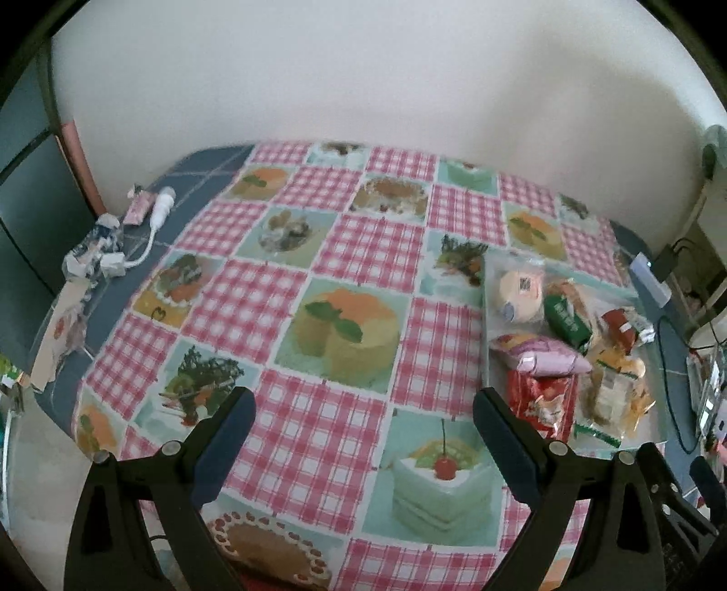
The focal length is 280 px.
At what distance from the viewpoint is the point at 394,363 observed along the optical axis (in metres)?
0.26

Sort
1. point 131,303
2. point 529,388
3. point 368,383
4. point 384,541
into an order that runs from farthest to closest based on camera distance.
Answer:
1. point 131,303
2. point 368,383
3. point 529,388
4. point 384,541

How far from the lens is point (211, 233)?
0.37 meters

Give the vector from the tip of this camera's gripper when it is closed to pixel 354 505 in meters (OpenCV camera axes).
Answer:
(-0.006, 0.115, 0.050)

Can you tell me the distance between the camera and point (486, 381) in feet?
0.72

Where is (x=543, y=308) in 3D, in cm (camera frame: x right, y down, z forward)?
(18.5, -0.5, 24.3)

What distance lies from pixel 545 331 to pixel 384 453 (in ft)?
0.66

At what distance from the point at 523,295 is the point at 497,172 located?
13.18 inches

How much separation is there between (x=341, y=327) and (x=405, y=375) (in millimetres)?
80

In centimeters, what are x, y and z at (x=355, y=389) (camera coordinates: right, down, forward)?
(-0.7, 6.8, 24.4)

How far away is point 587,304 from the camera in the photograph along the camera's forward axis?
248 mm

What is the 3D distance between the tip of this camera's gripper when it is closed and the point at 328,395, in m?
0.12

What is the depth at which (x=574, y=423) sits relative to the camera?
196 mm

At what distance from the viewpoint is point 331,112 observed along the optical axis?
0.47 meters

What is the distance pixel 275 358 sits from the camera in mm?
259

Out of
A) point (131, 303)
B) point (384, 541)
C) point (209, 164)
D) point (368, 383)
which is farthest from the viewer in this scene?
point (209, 164)

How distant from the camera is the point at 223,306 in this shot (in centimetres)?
29.4

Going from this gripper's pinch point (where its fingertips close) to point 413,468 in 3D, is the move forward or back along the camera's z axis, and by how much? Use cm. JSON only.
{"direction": "forward", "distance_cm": 7.1}

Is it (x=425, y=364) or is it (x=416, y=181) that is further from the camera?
(x=416, y=181)

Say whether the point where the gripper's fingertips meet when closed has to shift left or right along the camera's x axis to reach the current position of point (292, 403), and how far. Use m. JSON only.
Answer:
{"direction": "left", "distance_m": 0.062}

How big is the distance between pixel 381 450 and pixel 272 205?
37.4 cm

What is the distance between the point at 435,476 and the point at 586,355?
0.22 m

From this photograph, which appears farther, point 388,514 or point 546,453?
point 388,514

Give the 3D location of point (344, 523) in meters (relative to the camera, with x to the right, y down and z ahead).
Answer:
(-0.014, 0.161, 0.170)

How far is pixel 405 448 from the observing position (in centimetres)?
21.3

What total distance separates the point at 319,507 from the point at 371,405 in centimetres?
9.9

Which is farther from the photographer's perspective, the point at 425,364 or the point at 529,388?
the point at 425,364
